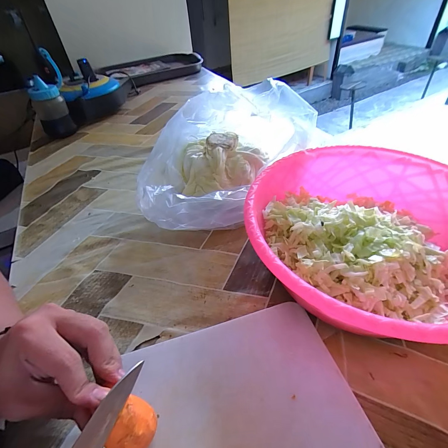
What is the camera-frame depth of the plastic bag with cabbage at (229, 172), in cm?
36.3
